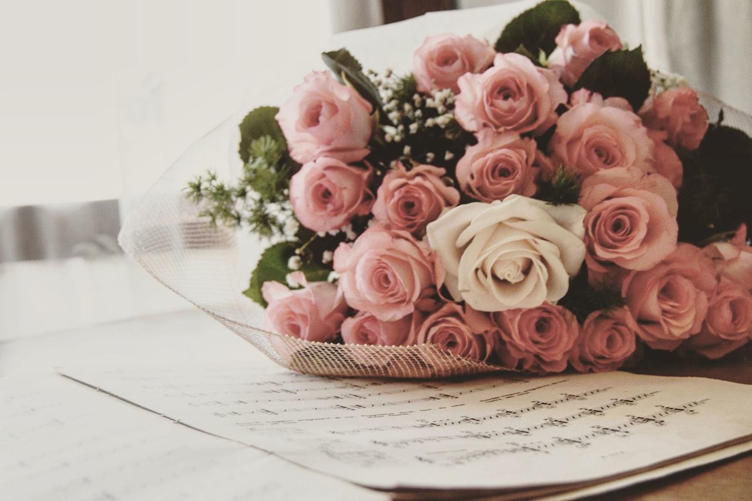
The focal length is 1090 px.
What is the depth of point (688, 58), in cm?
78.9
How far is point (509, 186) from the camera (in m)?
0.549
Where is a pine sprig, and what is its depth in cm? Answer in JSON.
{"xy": [250, 193], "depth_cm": 62.9}
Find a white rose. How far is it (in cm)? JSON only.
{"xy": [509, 252], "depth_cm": 52.5}
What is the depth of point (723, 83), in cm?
77.5
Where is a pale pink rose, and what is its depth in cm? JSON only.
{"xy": [510, 96], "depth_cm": 55.6}
